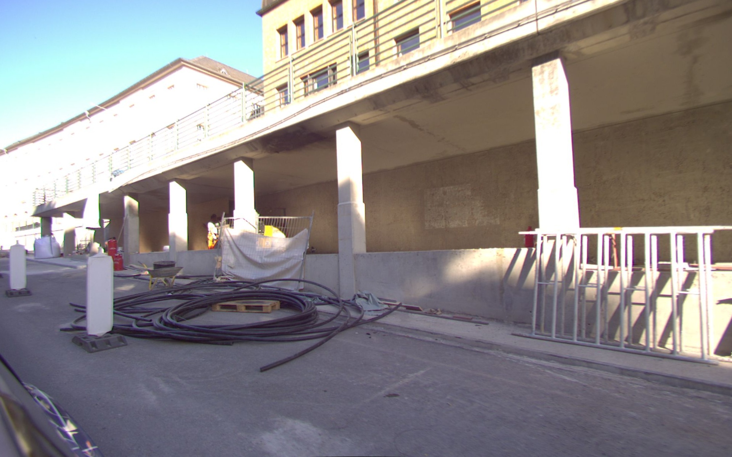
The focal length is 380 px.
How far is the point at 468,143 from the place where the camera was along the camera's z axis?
10579mm

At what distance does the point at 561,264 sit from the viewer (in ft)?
17.0

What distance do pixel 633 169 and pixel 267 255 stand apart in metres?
8.99

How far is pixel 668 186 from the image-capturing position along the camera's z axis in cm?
838

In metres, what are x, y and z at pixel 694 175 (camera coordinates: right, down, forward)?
(7.11, -1.07, 8.10)

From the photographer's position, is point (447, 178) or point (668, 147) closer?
point (668, 147)

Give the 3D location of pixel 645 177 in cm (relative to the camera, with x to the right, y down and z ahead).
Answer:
(649, -110, 865)

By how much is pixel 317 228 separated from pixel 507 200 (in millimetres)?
7732

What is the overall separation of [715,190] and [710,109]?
166cm

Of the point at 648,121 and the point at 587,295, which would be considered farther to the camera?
the point at 648,121

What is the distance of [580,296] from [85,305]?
30.2 feet

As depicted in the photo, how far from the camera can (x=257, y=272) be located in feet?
32.9

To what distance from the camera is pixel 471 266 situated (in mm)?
6288

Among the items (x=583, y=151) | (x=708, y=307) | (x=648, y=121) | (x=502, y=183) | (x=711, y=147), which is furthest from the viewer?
(x=502, y=183)

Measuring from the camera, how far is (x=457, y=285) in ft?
21.1

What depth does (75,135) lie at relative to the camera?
45390mm

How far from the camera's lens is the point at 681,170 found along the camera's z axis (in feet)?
27.0

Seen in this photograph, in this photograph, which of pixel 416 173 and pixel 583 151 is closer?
pixel 583 151

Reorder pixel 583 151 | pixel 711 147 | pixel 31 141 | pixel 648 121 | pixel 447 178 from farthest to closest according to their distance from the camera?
pixel 31 141 > pixel 447 178 > pixel 583 151 > pixel 648 121 > pixel 711 147

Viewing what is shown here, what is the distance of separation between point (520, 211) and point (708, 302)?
6.19 meters

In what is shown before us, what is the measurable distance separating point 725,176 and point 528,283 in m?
5.68

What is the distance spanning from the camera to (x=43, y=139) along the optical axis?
50.1m

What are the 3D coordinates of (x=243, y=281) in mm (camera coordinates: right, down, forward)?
(-3220, 1454, 10428)
